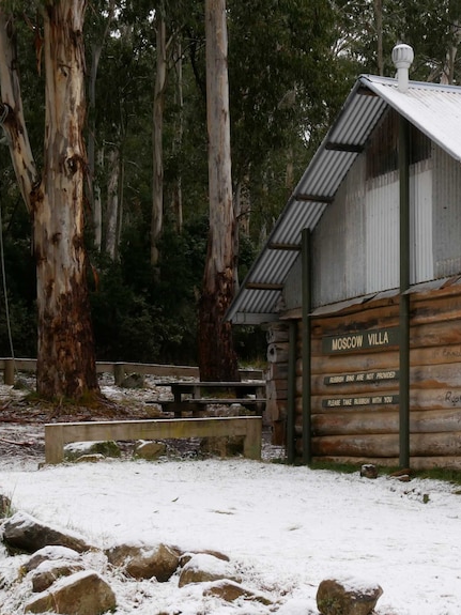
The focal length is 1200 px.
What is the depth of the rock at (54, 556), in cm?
817.2
